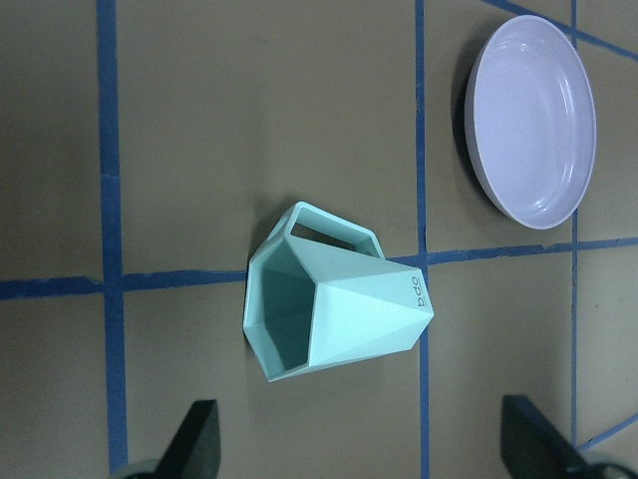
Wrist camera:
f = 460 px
> I need to know whether the plate located at (530, 114) is less than 28 inches from the hand's fingertips.
yes
